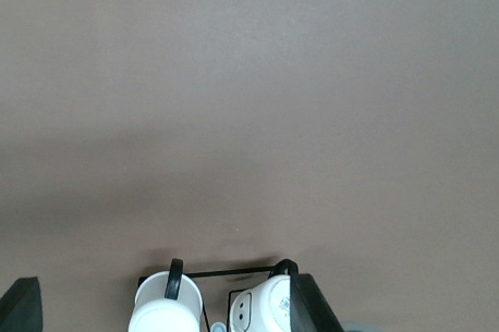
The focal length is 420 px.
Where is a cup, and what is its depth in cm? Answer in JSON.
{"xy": [163, 326], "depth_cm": 49.4}
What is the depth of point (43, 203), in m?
0.63
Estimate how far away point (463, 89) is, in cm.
60.8
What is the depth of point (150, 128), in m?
0.61
